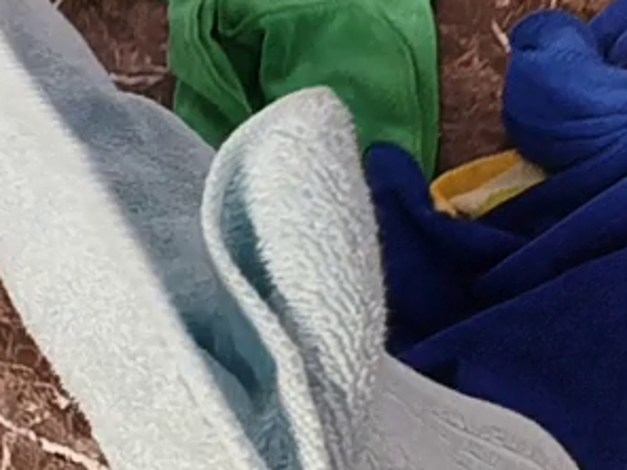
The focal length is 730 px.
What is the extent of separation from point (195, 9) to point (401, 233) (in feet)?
0.631

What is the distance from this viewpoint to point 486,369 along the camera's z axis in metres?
0.293

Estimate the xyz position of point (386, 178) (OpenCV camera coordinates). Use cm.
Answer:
(3.4, -2.6, 33.8)

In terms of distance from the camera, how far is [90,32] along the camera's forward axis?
0.497 m

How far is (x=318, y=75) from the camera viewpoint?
392 mm

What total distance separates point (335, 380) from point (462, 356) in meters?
0.216

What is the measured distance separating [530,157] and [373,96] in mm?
94

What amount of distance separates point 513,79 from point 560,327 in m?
0.123

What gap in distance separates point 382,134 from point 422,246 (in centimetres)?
7.6

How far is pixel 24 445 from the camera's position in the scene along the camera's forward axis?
1.160 feet

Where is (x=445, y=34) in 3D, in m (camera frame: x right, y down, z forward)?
(0.080, -0.119, 0.419)

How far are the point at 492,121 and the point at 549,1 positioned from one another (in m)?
0.099

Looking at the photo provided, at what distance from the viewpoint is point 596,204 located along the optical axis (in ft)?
0.926

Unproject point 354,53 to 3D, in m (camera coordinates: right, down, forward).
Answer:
(0.023, -0.099, 0.388)

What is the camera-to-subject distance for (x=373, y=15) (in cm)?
38.7

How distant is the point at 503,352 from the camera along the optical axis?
0.290m

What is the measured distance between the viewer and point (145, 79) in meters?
0.459

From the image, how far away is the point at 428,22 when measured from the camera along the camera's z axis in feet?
1.302
